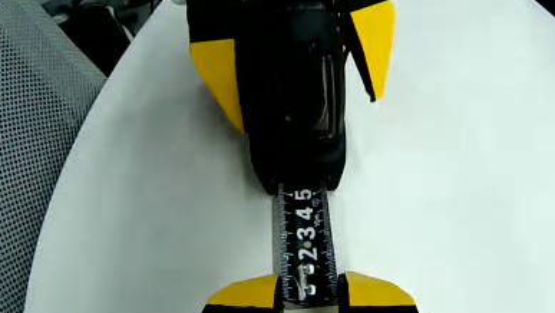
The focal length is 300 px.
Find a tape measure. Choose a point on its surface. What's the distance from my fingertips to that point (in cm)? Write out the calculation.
Where the fingertips would meet: pixel (320, 264), depth ≈ 12.5 cm
Tape measure: pixel (303, 213), depth ≈ 13.7 cm
Forward = object depth - fingertip depth = 13.7 - 12.5 = 1.2 cm
Right of the fingertips ≈ -0.8 cm
Down from the fingertips ≈ -2.1 cm
Total distance = √(forward² + right² + down²) = √(1.2² + (-0.8)² + (-2.1)²) = 2.5 cm
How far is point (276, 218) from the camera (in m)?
0.150
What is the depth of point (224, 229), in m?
0.146
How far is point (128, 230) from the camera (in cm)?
14.4
